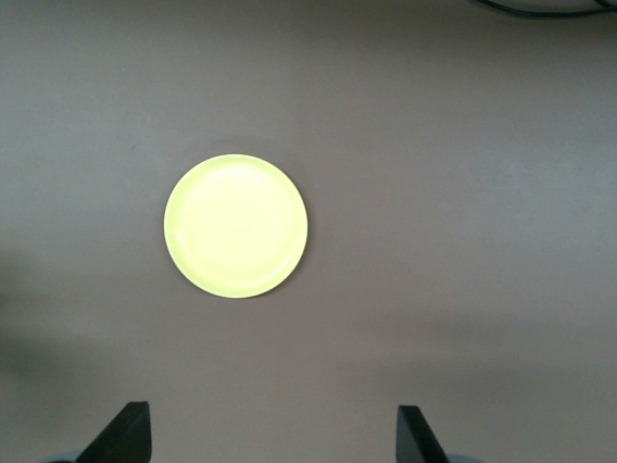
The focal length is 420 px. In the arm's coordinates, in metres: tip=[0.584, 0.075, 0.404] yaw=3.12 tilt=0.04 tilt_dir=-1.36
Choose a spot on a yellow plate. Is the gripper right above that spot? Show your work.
Yellow plate: pixel (236, 220)
Spot straight below the gripper: (298, 285)
Gap right in the image ~ -0.080 m
Gap up in the image ~ 0.087 m
Image right, in the arm's axes = (cos(yaw), sin(yaw)) = (cos(3.12), sin(3.12)) = (-1.000, 0.022)
Image up, in the arm's axes = (-sin(yaw), cos(yaw)) = (-0.022, -1.000)
Move = gap right * image right + gap up * image up = -0.080 * (-1.000, 0.022) + 0.087 * (-0.022, -1.000) = (0.078, -0.089) m
New position = tip + move = (0.584, 0.075) + (0.078, -0.089) = (0.662, -0.014) m
Distance to move = sqrt(0.078**2 + (-0.089)**2) = 0.118 m
Lined up (within 0.02 m)? 0.118 >= 0.02, so no
